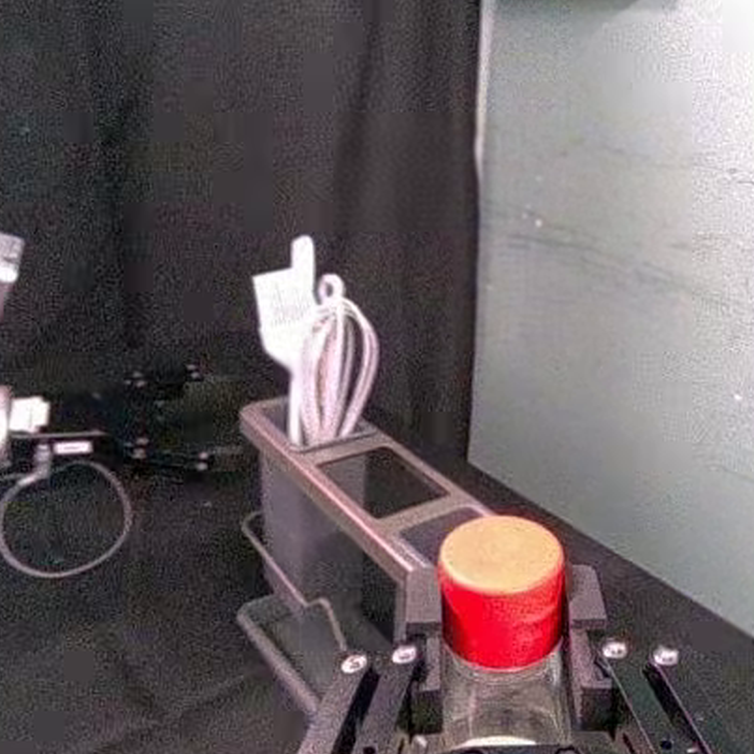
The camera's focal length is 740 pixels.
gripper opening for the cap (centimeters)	2.4
